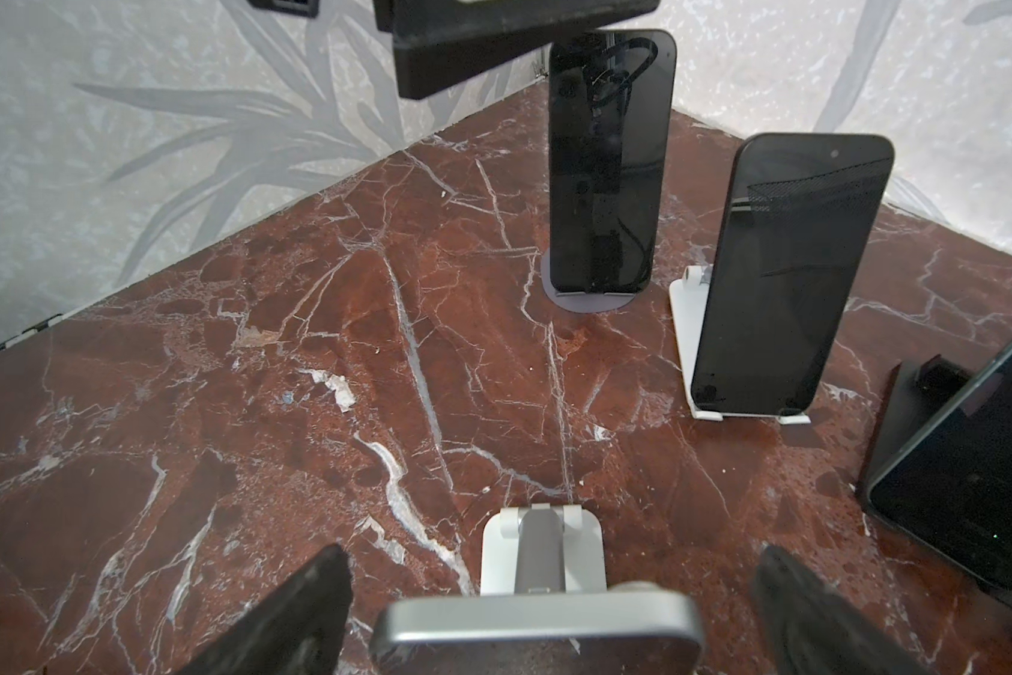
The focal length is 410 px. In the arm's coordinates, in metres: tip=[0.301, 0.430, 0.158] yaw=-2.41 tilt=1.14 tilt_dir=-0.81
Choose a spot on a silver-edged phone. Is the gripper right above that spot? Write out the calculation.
Silver-edged phone: pixel (537, 630)
Going straight down, the gripper lands at: (557, 628)
Error right in the image ≈ 0.000 m
Error up in the image ≈ -0.012 m
Image right, in the arm's axes = (cos(yaw), sin(yaw)) = (cos(-2.41), sin(-2.41)) = (-0.744, -0.668)
Image up, in the arm's axes = (-sin(yaw), cos(yaw)) = (0.668, -0.744)
Move = error right · image right + error up · image up = 0.000 · (-0.744, -0.668) + (-0.012) · (0.668, -0.744) = (-0.008, 0.009) m
Target = tip + move = (0.301, 0.430) + (-0.008, 0.009) = (0.293, 0.439) m
Length of the move = √((-0.008)² + 0.009²) = 0.012 m
Lined up (within 0.02 m)? 0.012 < 0.02, so yes
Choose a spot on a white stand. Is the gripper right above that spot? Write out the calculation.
White stand: pixel (543, 550)
Going straight down, the gripper lands at: (557, 628)
Error right in the image ≈ -0.005 m
Error up in the image ≈ 0.025 m
Image right, in the arm's axes = (cos(yaw), sin(yaw)) = (cos(-2.41), sin(-2.41)) = (-0.744, -0.668)
Image up, in the arm's axes = (-sin(yaw), cos(yaw)) = (0.668, -0.744)
Move = error right · image right + error up · image up = -0.005 · (-0.744, -0.668) + 0.025 · (0.668, -0.744) = (0.020, -0.015) m
Target = tip + move = (0.301, 0.430) + (0.020, -0.015) = (0.321, 0.415) m
Length of the move = √(0.020² + (-0.015)²) = 0.025 m
Lined up (within 0.02 m)? 0.025 ≥ 0.02, so no
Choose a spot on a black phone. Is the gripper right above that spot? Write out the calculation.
Black phone: pixel (610, 162)
Going straight down, the gripper lands at: (557, 628)
Error right in the image ≈ 0.041 m
Error up in the image ≈ 0.216 m
Image right, in the arm's axes = (cos(yaw), sin(yaw)) = (cos(-2.41), sin(-2.41)) = (-0.744, -0.668)
Image up, in the arm's axes = (-sin(yaw), cos(yaw)) = (0.668, -0.744)
Move = error right · image right + error up · image up = 0.041 · (-0.744, -0.668) + 0.216 · (0.668, -0.744) = (0.114, -0.188) m
Target = tip + move = (0.301, 0.430) + (0.114, -0.188) = (0.415, 0.242) m
Length of the move = √(0.114² + (-0.188)²) = 0.220 m
Lined up (within 0.02 m)? 0.220 ≥ 0.02, so no
